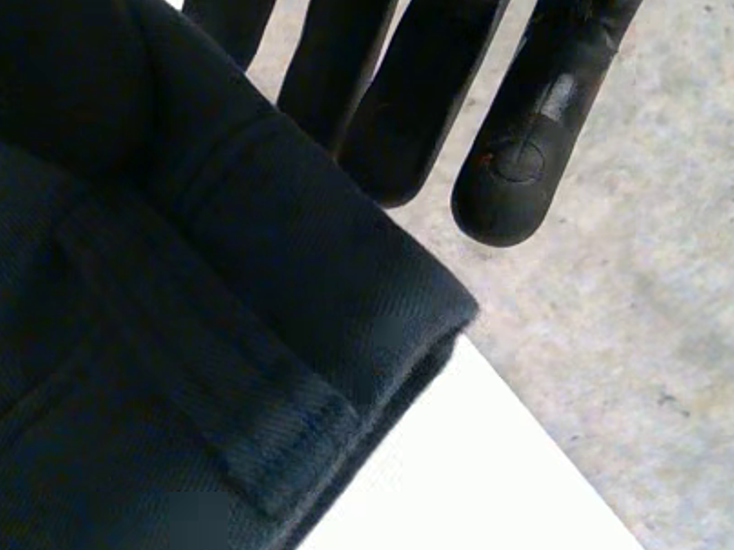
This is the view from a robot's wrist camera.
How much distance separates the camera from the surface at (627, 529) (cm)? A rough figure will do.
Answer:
70 cm
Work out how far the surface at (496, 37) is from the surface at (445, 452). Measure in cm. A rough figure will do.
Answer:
38 cm
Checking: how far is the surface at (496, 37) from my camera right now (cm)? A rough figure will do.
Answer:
67 cm
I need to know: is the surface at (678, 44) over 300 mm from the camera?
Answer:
Yes
